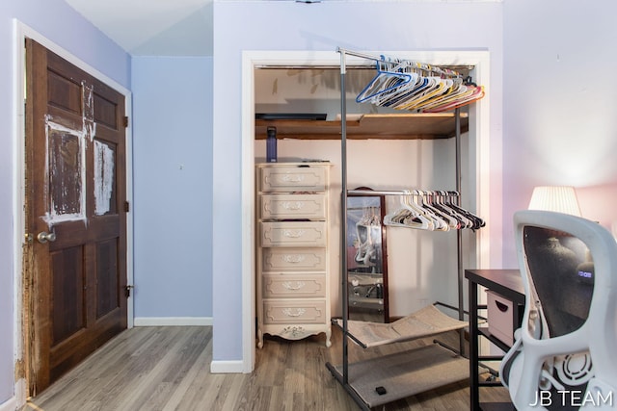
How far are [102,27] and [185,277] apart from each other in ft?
6.68

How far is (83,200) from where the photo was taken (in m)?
2.14

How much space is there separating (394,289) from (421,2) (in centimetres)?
220

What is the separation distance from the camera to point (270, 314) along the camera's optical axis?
2.30m

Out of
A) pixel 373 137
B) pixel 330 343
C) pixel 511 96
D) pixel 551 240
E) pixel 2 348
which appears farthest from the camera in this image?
pixel 373 137

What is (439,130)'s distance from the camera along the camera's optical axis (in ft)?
8.46

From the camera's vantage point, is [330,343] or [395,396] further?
[330,343]

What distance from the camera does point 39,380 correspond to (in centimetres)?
176

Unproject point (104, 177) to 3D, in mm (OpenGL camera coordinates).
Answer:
(-1554, 213, -2377)

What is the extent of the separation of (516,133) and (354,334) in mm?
1566

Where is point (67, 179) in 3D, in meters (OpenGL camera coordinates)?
(-1.54, 0.17, -1.99)

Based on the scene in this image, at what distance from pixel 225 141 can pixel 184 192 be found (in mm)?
951

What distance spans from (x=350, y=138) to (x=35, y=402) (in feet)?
8.94

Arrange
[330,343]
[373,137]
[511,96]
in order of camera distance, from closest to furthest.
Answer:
[511,96]
[330,343]
[373,137]

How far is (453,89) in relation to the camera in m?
1.75

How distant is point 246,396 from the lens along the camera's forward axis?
5.74 ft

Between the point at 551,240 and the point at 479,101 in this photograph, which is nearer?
the point at 551,240

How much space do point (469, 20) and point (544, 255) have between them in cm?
179

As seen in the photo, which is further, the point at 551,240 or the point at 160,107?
the point at 160,107

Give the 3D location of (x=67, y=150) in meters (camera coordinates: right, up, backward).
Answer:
(-1.54, 0.35, -2.00)

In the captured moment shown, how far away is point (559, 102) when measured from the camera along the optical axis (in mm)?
1621

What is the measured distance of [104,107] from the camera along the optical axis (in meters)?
2.38

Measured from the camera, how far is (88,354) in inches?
86.3
